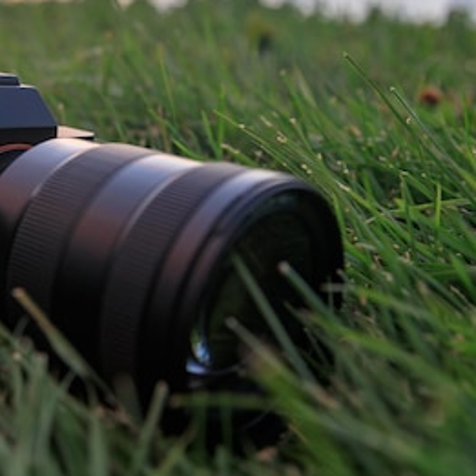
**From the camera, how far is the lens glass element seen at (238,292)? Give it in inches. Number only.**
18.2

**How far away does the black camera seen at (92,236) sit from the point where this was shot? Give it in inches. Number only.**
18.0

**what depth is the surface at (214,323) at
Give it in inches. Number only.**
18.0

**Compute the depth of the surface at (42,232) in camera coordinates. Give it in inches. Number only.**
18.5

